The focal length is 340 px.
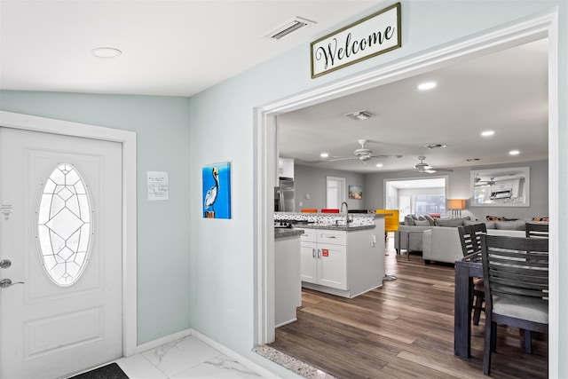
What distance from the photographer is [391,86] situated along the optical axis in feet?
10.7

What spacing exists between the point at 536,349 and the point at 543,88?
243cm

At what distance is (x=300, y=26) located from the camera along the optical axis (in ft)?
6.78

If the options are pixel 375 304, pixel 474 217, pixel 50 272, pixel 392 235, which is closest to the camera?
pixel 50 272

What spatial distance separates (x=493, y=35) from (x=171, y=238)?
294 cm

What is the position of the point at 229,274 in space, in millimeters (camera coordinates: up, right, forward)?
(-750, -480, 2982)

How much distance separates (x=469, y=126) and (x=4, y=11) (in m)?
5.28

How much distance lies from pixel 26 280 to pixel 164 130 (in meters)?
1.65

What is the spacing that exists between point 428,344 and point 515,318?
83cm

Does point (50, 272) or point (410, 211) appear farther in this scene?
point (410, 211)

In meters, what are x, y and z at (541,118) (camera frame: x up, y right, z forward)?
(0.95, 3.47, 4.55)

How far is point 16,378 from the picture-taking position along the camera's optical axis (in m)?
2.46

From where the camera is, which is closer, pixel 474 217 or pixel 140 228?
pixel 140 228

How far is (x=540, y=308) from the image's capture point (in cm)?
225

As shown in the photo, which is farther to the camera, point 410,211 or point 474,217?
point 410,211

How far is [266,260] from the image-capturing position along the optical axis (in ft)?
9.12

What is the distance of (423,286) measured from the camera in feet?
16.2

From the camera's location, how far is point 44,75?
227 centimetres

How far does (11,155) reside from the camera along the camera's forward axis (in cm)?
246

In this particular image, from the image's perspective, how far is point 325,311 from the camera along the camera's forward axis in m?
3.83

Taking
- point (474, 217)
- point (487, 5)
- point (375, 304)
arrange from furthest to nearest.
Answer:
point (474, 217) → point (375, 304) → point (487, 5)

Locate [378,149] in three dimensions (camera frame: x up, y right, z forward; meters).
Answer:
(0.84, 1.98, 7.09)

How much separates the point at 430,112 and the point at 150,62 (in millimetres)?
3341
